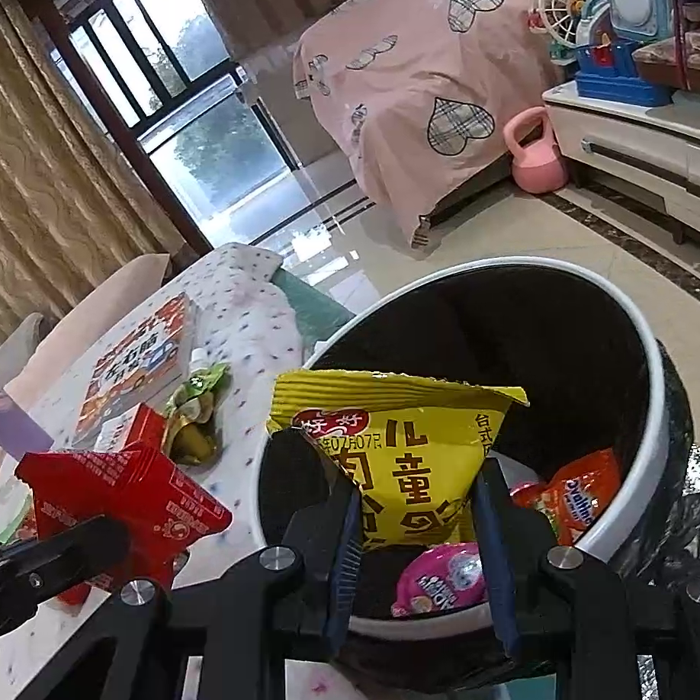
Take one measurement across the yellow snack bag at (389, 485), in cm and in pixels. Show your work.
Actual size ≈ 4.4 cm
Opposite edges: (383, 546), (402, 375)
Size in the image = sqrt((402 - 383)^2 + (546 - 375)^2) = 172 px
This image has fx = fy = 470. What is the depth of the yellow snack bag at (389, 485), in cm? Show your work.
Distance = focal length * actual size / size in the image = 470 * 4.4 / 172 = 12.0 cm
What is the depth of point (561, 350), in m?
0.26
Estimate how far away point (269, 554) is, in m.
0.08
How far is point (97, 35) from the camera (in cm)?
245.6
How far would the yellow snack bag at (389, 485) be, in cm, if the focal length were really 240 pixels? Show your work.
Distance = focal length * actual size / size in the image = 240 * 4.4 / 172 = 6.1 cm
